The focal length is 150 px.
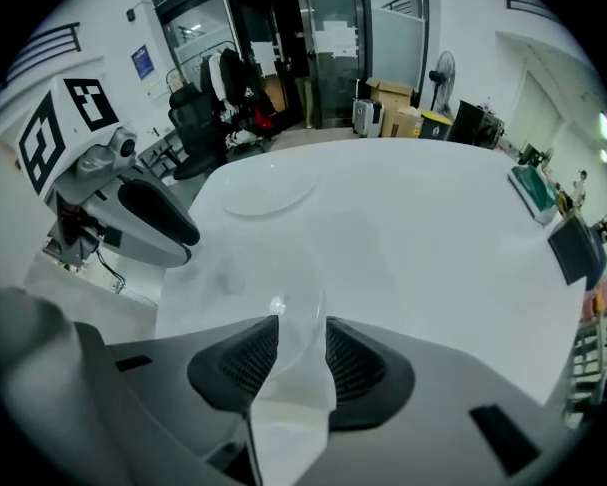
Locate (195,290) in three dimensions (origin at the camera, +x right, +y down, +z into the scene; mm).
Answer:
(-127, 56, 150)

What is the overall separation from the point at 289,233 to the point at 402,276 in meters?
0.13

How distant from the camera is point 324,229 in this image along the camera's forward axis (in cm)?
17.3

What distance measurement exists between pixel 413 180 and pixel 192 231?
32.6 centimetres

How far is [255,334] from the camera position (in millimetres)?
84

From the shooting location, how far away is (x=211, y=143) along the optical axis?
1.19 metres

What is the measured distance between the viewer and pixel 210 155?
1.17m

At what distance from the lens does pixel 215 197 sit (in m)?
0.24

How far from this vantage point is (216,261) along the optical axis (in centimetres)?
16.8

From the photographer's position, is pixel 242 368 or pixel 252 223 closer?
pixel 242 368

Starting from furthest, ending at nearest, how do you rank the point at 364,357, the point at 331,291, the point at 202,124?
the point at 202,124, the point at 331,291, the point at 364,357

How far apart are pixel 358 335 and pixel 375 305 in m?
0.06

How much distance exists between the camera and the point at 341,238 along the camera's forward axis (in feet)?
0.54

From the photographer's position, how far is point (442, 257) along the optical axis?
0.439 ft

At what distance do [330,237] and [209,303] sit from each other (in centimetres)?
15.2

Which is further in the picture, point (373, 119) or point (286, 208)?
point (373, 119)

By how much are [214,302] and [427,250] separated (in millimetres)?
241

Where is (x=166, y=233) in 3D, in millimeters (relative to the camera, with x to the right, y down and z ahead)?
(-157, -11, 136)

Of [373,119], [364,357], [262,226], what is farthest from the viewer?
[373,119]

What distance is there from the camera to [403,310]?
0.380 feet

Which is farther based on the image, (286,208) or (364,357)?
(286,208)

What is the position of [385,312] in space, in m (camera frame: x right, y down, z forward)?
(0.073, 0.062, 0.118)

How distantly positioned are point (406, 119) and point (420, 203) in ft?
6.69
